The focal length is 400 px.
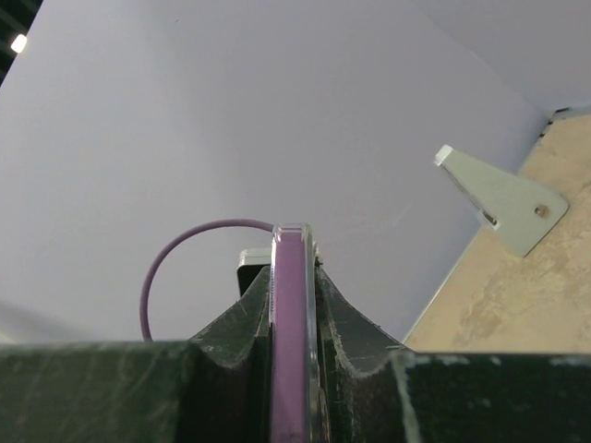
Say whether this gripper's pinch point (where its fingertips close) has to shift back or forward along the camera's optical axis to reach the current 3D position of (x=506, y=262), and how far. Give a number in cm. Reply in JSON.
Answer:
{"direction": "forward", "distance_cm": 49.7}

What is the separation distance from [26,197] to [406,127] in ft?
2.55

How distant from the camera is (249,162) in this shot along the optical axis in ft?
2.60

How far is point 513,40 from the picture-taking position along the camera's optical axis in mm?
686

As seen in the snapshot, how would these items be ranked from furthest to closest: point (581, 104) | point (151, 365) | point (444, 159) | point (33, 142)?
1. point (33, 142)
2. point (581, 104)
3. point (444, 159)
4. point (151, 365)

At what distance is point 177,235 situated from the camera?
820 mm

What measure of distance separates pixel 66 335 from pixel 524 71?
3.509 ft

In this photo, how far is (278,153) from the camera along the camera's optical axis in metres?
0.79

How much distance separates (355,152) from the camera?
79.3 centimetres

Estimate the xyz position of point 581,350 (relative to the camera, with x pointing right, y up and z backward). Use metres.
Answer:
(0.330, -0.149, -0.451)

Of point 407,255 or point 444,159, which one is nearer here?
point 444,159

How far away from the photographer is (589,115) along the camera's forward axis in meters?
0.68

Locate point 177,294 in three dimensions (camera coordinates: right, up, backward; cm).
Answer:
(-24.4, -15.2, -83.1)

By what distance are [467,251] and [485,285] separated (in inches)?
4.40

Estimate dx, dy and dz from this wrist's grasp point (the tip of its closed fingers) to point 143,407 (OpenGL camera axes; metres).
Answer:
(-0.014, 0.011, 0.112)

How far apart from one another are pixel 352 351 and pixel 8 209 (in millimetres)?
948

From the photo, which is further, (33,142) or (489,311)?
(33,142)

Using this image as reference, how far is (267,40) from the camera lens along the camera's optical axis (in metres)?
0.76

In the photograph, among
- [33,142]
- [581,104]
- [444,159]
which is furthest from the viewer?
[33,142]

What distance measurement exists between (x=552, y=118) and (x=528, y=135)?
5.1 cm

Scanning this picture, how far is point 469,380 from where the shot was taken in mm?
33

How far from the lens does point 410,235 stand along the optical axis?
0.82 m

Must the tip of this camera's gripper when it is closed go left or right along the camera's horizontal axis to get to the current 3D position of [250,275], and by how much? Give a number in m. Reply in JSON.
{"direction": "left", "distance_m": 0.031}

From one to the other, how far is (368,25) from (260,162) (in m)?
0.33

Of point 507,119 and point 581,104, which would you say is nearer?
point 581,104

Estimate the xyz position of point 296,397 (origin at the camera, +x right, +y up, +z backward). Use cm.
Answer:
(0.0, -3.8, -8.7)

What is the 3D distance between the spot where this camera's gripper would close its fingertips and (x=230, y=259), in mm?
686
